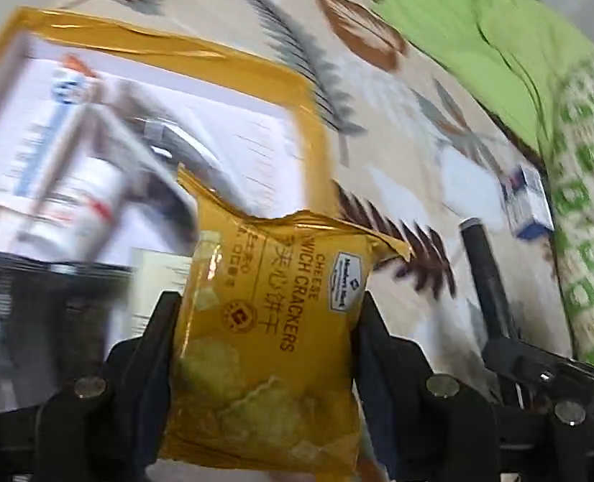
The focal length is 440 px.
Given the spot at pixel 201,275 and the spot at pixel 439,447, return the one farther from the camera. spot at pixel 201,275
Given the spot at pixel 70,320 and the spot at pixel 439,4, return the one farther from the camera. spot at pixel 439,4
Given the spot at pixel 140,223 and the spot at pixel 41,371, return the one farther from the camera. spot at pixel 140,223
What's the depth to the spot at pixel 150,18 in mm? Just the number. 332
Give an estimate of the distance between the spot at pixel 439,447 and the spot at pixel 439,4. Answer in mm. Just the number. 654
Distance of the spot at pixel 41,371 relative to the spot at pixel 201,275 in mm? Just the number. 102
